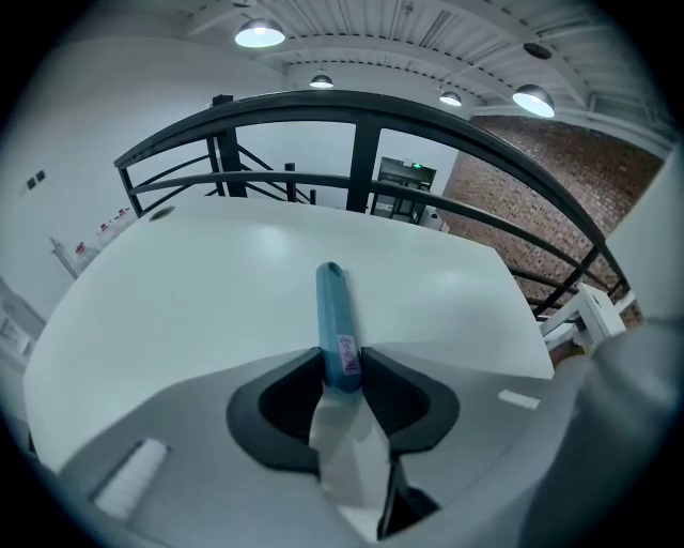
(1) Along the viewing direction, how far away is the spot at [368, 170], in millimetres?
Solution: 412 millimeters
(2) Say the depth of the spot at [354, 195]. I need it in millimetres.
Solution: 470 millimeters
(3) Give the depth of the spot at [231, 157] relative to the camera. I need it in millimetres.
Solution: 1476 millimeters
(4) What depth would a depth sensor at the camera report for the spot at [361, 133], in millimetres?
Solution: 334 millimeters
